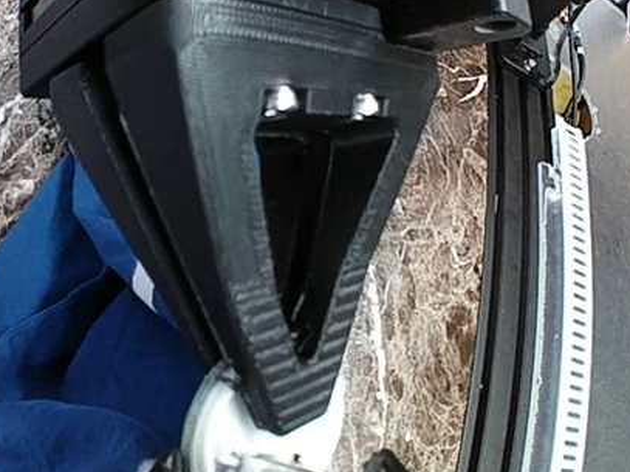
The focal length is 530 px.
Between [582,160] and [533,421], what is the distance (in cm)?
26.5

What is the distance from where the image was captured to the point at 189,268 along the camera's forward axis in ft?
0.278

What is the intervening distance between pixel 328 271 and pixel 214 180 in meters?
0.038

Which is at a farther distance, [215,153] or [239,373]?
[239,373]

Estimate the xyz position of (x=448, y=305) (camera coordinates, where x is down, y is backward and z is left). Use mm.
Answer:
(48, -353, -90)

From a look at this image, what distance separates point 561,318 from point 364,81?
1.214 feet

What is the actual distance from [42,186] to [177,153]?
8.86 inches

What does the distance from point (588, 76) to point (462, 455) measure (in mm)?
453

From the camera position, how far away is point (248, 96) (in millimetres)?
72

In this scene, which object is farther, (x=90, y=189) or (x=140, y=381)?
(x=90, y=189)

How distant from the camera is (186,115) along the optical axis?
2.66 inches

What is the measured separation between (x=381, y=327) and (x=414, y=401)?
52 millimetres

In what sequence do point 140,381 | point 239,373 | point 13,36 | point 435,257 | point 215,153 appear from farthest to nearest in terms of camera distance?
point 435,257 → point 13,36 → point 140,381 → point 239,373 → point 215,153

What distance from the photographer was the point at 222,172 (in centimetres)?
7.3

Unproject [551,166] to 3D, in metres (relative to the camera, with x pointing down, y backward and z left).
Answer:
(-0.060, -0.452, -0.217)

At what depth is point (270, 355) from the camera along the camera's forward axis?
92 mm

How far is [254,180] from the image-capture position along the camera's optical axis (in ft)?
0.257

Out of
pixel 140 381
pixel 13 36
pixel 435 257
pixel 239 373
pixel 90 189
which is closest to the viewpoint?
pixel 239 373

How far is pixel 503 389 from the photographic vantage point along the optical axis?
0.349m

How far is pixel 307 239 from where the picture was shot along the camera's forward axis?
109mm

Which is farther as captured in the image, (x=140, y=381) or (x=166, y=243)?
(x=140, y=381)

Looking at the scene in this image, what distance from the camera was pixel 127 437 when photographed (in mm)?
133

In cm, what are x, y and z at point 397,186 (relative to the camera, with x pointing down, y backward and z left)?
(-1.0, -10.7, -1.7)
